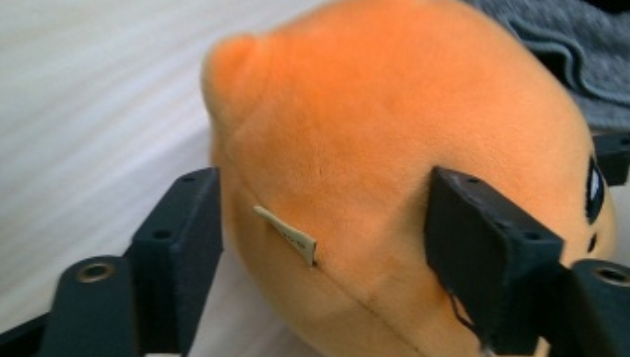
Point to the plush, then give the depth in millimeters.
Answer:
(380, 123), 112 millimeters

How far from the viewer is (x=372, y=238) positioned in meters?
0.099

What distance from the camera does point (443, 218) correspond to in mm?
91

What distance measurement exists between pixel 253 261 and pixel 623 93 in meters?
0.280

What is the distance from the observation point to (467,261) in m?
0.081

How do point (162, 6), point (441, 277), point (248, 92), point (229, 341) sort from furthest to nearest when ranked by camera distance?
1. point (162, 6)
2. point (229, 341)
3. point (248, 92)
4. point (441, 277)

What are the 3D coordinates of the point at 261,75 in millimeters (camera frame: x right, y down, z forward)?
(-15, -29, 111)

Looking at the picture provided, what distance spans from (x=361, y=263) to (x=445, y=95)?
5.0 cm

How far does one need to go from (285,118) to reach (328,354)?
7.2 centimetres

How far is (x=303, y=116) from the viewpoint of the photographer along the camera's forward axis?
0.394 ft

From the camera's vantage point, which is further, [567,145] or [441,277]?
[567,145]

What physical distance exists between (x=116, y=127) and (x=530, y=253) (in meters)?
0.178

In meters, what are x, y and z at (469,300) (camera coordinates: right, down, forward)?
(0.030, 0.024, 0.080)

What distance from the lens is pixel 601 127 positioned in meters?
0.268

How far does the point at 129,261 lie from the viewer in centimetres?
6.8

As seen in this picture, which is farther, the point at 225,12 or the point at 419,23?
the point at 225,12

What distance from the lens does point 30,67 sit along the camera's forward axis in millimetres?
188

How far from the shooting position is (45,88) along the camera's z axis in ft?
0.607
